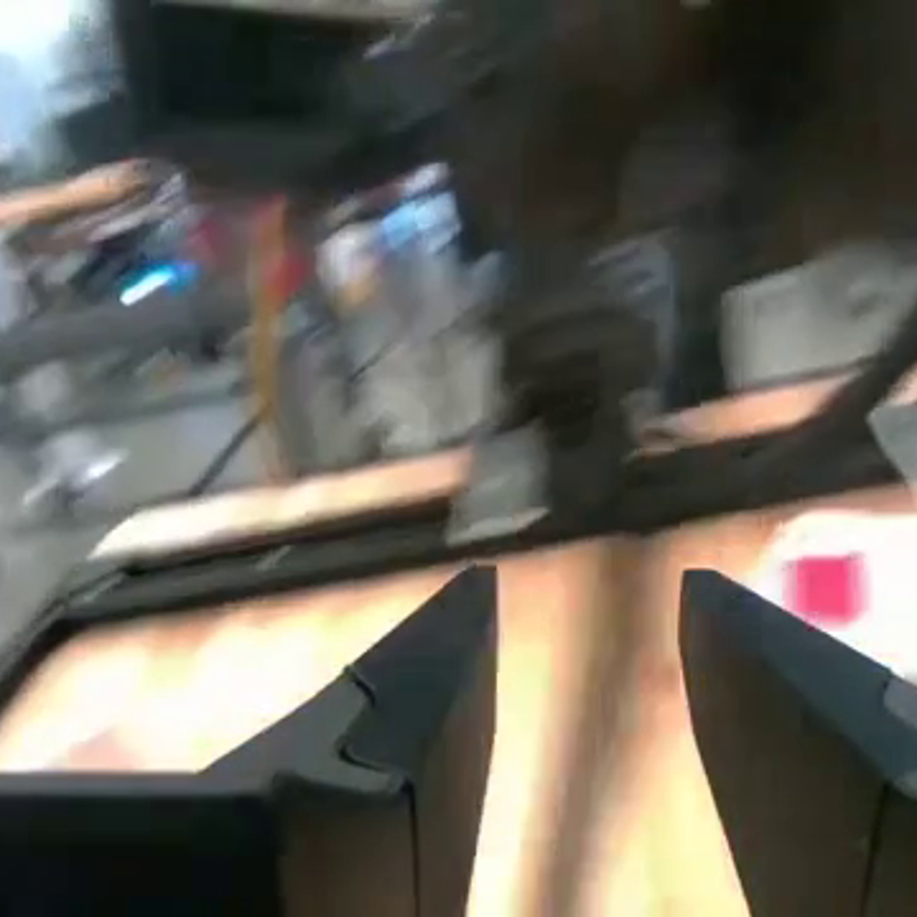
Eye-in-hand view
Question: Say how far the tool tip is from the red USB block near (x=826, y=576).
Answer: That's about 23.4 centimetres.

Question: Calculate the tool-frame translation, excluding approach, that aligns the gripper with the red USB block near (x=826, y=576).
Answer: Shift 10.6 centimetres right and 9.3 centimetres down.

